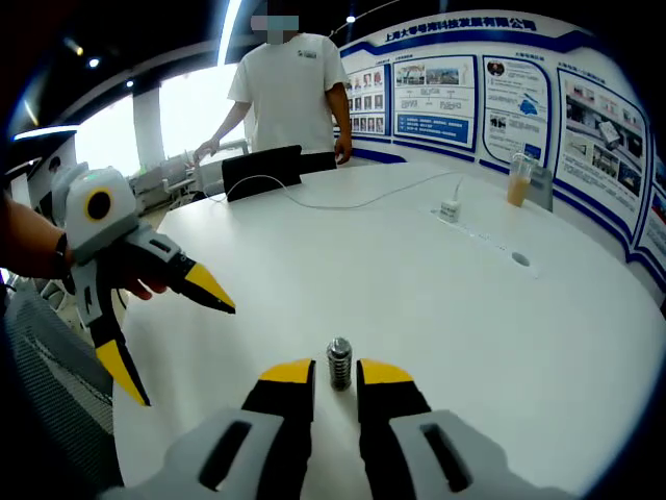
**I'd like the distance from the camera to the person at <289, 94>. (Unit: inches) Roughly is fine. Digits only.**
28

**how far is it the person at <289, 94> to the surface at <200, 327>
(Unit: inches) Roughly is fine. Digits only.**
36

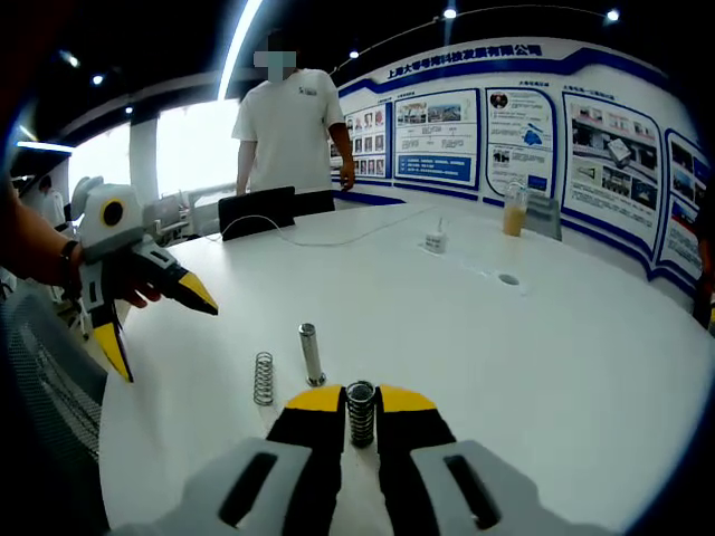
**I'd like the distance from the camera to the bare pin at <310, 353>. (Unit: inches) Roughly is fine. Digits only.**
6

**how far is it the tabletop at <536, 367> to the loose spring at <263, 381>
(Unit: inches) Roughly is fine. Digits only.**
10

